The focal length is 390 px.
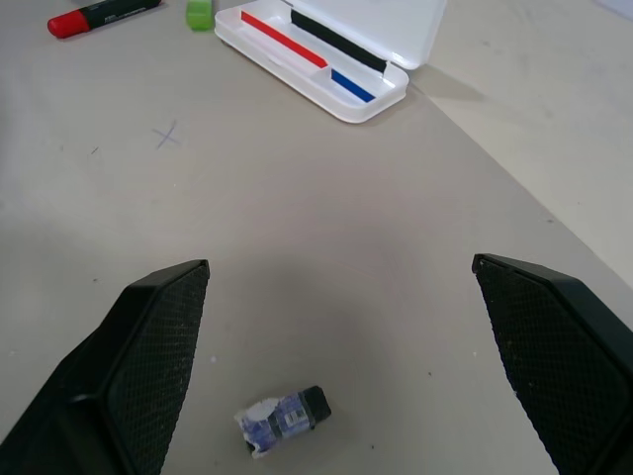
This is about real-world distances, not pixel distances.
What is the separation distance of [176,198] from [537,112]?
0.335 m

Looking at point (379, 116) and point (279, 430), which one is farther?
point (379, 116)

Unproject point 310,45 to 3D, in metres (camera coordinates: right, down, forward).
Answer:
(0.001, -0.192, 0.384)

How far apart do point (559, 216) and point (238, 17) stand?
0.340m

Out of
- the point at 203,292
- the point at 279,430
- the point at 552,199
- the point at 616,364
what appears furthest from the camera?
the point at 552,199

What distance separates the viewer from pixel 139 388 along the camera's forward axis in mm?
63

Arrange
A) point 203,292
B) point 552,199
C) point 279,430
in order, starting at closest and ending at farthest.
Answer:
point 203,292
point 279,430
point 552,199

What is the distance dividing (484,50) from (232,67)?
27.8 centimetres

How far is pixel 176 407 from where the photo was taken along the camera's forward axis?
0.077 m

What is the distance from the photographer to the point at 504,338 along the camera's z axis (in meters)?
0.088

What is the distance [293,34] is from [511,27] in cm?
28.3

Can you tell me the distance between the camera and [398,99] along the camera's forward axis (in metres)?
0.345

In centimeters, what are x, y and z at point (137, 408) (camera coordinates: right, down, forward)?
(-2.8, 2.7, 6.2)

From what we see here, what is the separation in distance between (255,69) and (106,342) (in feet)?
1.119

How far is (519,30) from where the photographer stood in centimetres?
47.0

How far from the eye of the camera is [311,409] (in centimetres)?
16.7

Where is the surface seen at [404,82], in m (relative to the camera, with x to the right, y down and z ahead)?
(0.085, -0.139, 0.346)

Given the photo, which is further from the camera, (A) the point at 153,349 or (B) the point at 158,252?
(B) the point at 158,252

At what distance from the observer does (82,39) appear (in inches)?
14.27

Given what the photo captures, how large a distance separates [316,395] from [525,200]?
22.1cm

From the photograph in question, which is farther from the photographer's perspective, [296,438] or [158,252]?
[158,252]

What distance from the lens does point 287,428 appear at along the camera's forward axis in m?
0.162

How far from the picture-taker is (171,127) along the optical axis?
0.970 ft
